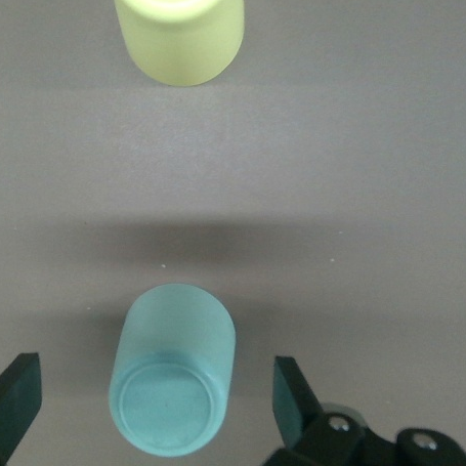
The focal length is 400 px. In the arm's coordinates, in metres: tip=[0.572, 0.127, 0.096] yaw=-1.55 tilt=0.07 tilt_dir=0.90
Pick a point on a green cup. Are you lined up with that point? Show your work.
Green cup: pixel (171, 369)
Where the gripper would land: (165, 346)
Gap right in the picture ≈ 0.003 m
Gap up in the picture ≈ -0.009 m
Picture right, in the arm's axes = (cos(yaw), sin(yaw)) = (cos(-1.55), sin(-1.55)) = (0.021, -1.000)
Picture up, in the arm's axes = (-sin(yaw), cos(yaw)) = (1.000, 0.021)
Move = gap right × picture right + gap up × picture up = 0.003 × (0.021, -1.000) + (-0.009) × (1.000, 0.021) = (-0.009, -0.003) m
New position = tip + move = (0.572, 0.127) + (-0.009, -0.003) = (0.563, 0.124) m
Distance to move = √((-0.009)² + (-0.003)²) = 0.009 m
Lined up (within 0.02 m)? 0.009 < 0.02, so yes
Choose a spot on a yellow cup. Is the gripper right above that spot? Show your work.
Yellow cup: pixel (177, 26)
Where the gripper would land: (165, 346)
Gap right in the picture ≈ 0.008 m
Gap up in the picture ≈ 0.144 m
Picture right, in the arm's axes = (cos(yaw), sin(yaw)) = (cos(-1.55), sin(-1.55)) = (0.021, -1.000)
Picture up, in the arm's axes = (-sin(yaw), cos(yaw)) = (1.000, 0.021)
Move = gap right × picture right + gap up × picture up = 0.008 × (0.021, -1.000) + 0.144 × (1.000, 0.021) = (0.144, -0.005) m
New position = tip + move = (0.572, 0.127) + (0.144, -0.005) = (0.716, 0.122) m
Distance to move = √(0.144² + (-0.005)²) = 0.144 m
Lined up (within 0.02 m)? 0.144 ≥ 0.02, so no
